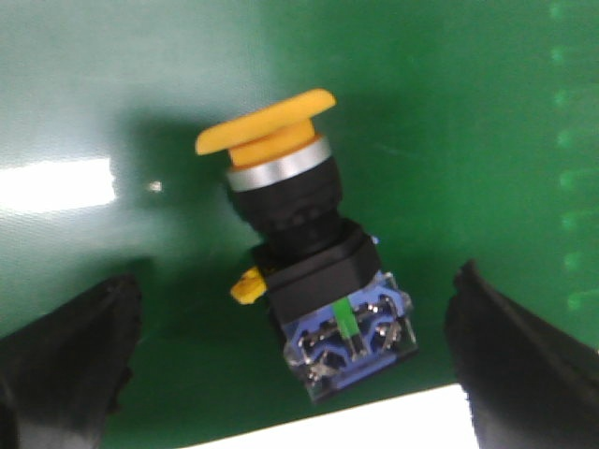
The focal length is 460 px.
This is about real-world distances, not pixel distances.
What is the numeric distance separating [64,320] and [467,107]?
0.13 metres

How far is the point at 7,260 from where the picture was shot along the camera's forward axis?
0.13m

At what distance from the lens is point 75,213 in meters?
0.13

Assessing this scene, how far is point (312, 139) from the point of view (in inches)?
4.52

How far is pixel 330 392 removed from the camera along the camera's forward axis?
0.13m

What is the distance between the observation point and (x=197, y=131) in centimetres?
13.8

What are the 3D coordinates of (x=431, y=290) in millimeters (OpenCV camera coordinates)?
(45, 30, 159)

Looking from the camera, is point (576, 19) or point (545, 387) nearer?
point (545, 387)

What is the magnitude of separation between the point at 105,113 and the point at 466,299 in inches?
4.26

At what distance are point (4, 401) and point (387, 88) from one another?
128 mm

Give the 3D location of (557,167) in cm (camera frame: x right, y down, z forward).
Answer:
(9.1, -1.3, 16.4)

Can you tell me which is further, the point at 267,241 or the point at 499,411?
the point at 267,241

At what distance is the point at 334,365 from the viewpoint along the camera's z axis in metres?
0.12

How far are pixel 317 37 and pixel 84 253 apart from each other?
0.10 m

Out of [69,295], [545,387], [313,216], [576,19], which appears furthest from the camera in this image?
[576,19]

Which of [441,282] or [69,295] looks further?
[441,282]

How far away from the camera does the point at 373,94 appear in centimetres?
14.9

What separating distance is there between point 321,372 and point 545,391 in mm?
63

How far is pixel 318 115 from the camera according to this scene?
5.77 inches

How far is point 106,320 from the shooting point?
0.09m

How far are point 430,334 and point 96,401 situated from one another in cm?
11.1

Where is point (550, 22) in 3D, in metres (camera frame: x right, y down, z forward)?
(0.085, -0.061, 0.157)

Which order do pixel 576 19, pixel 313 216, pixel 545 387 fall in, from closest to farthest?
pixel 545 387 < pixel 313 216 < pixel 576 19
